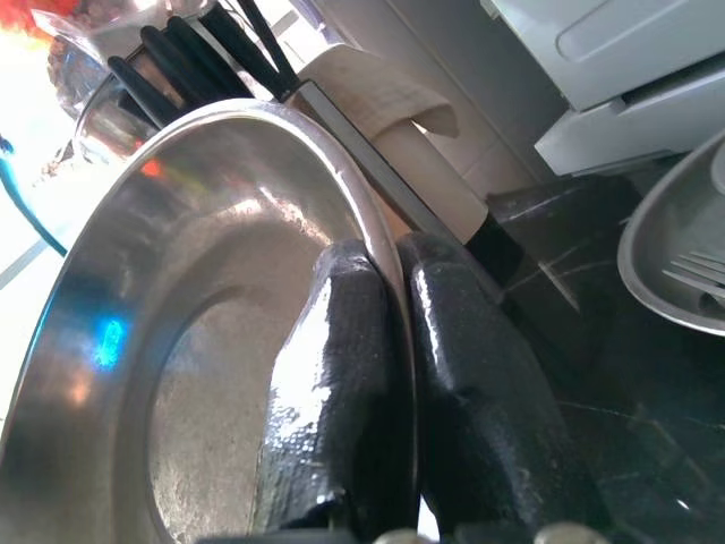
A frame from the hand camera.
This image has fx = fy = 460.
Question: Tell me the depth offset from point x=128, y=367 to point x=138, y=92. Answer in a sentence.
Answer: Along the depth axis, point x=138, y=92 lies beyond point x=128, y=367 by 10.5 cm.

Question: Tell me the depth offset from point x=153, y=511 to point x=529, y=277. Answer in a sentence.
Answer: Along the depth axis, point x=529, y=277 lies beyond point x=153, y=511 by 19.9 cm.

Question: Tell me the depth offset from point x=444, y=262 to point x=193, y=304. Answer in a sentence.
Answer: Along the depth axis, point x=193, y=304 lies beyond point x=444, y=262 by 10.9 cm.

Question: How far apart, point to point, are point x=193, y=304 and point x=128, y=367? Answer in a sentence.
Answer: The distance separating point x=193, y=304 and point x=128, y=367 is roughly 4.3 cm.

Question: Estimate how far point x=138, y=92 lies from point x=153, y=511 in the physical scene. Answer in a sentence.
Answer: A straight line from point x=153, y=511 to point x=138, y=92 would be 25.7 cm long.

Question: Estimate, in the real 3D scene, the distance from point x=444, y=262 to point x=529, y=277. Tell me briefly.
Answer: Straight-line distance, point x=444, y=262 to point x=529, y=277: 31.4 cm.

Question: I want to know how far point x=426, y=343 is from the camera. Answer in a sentence.
Answer: Point x=426, y=343 lies at roughly 6.6 cm from the camera.

